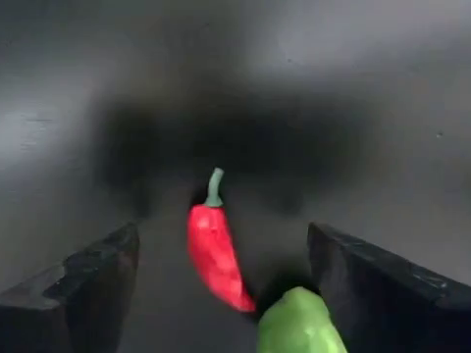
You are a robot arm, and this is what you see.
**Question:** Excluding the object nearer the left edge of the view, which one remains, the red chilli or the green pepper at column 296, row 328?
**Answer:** the green pepper

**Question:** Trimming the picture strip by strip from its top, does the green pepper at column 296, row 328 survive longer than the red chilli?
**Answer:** yes

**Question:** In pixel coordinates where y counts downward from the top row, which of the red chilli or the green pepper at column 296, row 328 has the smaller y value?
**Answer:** the red chilli

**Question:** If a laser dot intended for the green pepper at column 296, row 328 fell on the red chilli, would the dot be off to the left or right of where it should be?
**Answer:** left

